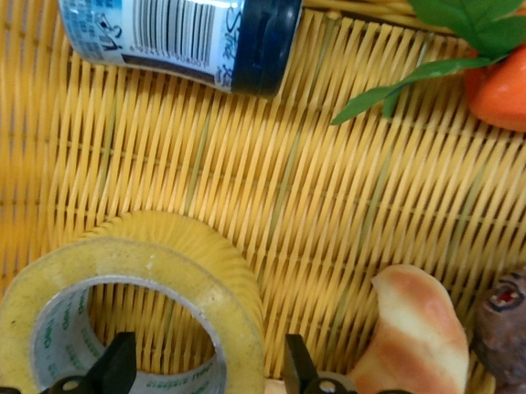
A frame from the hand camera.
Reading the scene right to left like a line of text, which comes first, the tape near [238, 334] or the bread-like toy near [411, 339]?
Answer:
the bread-like toy
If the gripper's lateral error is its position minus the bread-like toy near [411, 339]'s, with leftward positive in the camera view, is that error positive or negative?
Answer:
positive
